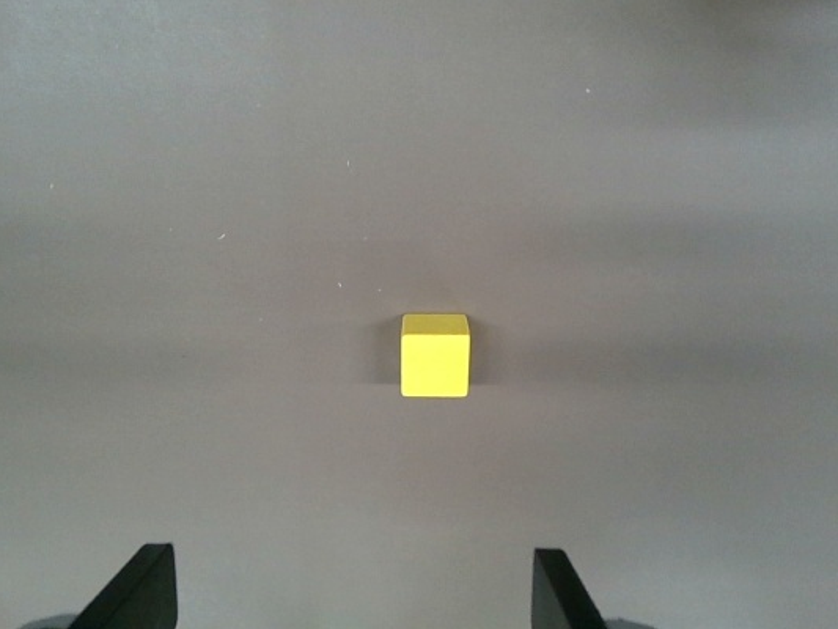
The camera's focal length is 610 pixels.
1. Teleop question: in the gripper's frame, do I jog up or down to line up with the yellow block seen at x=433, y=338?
Up.
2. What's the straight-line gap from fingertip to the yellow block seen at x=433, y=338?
279 mm.
